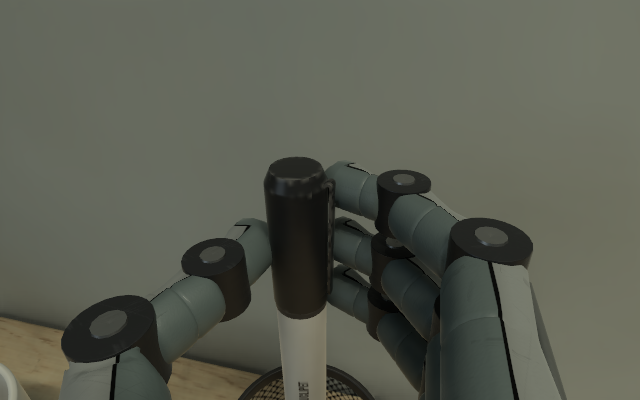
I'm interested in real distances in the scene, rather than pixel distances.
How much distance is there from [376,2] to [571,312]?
0.194m

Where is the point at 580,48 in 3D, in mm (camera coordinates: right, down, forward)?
(96, -56, 140)

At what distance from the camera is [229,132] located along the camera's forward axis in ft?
0.622

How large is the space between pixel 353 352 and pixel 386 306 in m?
0.180

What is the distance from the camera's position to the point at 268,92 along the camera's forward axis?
174 millimetres

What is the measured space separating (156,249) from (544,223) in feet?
0.746

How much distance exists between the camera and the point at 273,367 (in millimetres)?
306

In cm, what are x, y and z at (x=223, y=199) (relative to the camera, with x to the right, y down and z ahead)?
(-5.4, 0.0, 21.5)

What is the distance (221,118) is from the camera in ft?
0.611

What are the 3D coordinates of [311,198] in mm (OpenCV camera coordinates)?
(-2, 0, 99)

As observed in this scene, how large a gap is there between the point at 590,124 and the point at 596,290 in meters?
0.098

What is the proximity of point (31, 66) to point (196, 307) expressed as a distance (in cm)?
17.9

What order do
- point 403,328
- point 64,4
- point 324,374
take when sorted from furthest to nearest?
point 64,4 → point 324,374 → point 403,328

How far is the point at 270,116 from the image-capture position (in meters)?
0.180

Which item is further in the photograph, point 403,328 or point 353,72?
point 353,72

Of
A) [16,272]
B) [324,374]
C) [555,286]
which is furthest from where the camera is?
[16,272]

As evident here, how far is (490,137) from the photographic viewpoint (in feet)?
0.543

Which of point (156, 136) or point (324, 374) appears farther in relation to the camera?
point (156, 136)

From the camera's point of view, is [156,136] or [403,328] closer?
[403,328]

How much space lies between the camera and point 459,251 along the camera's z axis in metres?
0.070

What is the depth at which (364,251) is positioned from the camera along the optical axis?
0.351ft

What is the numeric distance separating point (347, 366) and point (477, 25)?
240 millimetres

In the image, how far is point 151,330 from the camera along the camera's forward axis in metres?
0.079
